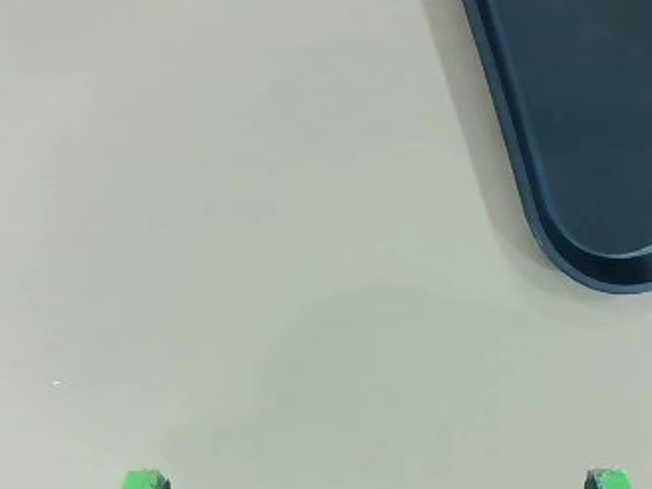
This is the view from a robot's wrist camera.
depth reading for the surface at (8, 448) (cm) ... 31.1
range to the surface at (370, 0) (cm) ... 28.5
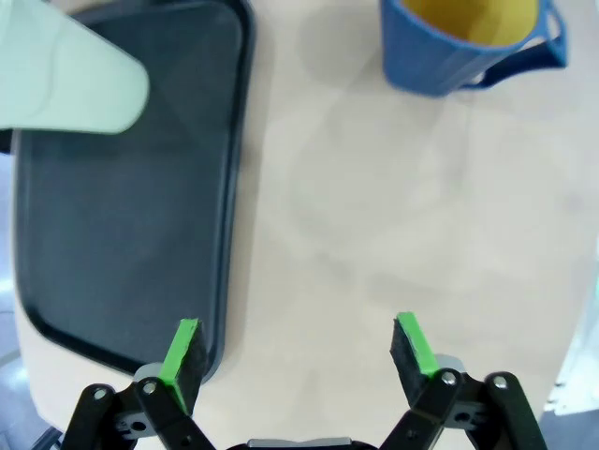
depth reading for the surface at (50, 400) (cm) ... 32.2
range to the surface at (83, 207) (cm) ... 26.9
